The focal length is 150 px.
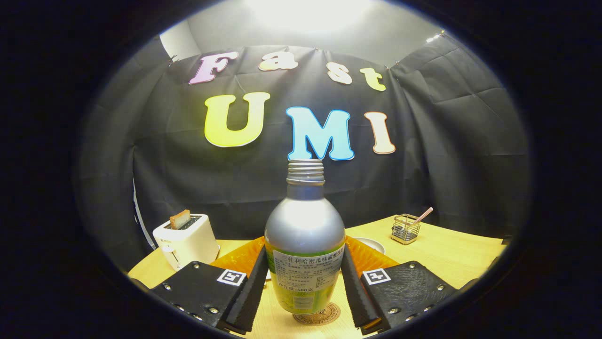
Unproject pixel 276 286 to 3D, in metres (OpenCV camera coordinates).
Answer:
(-0.027, 0.116, 0.103)

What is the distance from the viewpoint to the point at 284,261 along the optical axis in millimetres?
91

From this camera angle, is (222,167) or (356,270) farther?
(222,167)

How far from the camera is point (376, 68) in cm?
84.7

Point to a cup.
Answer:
(372, 243)

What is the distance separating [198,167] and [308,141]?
0.489m

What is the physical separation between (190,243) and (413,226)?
26.77 inches

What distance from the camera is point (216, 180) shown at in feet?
1.784

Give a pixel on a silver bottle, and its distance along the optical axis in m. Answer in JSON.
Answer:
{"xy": [304, 226], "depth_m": 0.095}

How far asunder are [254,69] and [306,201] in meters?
0.872

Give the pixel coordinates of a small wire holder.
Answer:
(405,228)

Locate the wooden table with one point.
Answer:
(451, 254)

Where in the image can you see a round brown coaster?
[329,316]

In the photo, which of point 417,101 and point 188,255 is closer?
point 188,255

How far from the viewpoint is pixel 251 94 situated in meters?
0.589

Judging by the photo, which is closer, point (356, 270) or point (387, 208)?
point (356, 270)

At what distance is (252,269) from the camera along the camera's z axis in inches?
3.17

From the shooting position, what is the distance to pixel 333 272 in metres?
0.099

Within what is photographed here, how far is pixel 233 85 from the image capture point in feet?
1.856

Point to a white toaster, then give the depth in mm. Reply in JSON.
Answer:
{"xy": [186, 241], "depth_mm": 235}

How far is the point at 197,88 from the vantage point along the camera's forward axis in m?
0.507

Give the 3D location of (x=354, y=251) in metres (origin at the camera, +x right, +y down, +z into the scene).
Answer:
(0.039, 0.069, 0.105)

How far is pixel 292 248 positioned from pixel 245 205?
0.546m
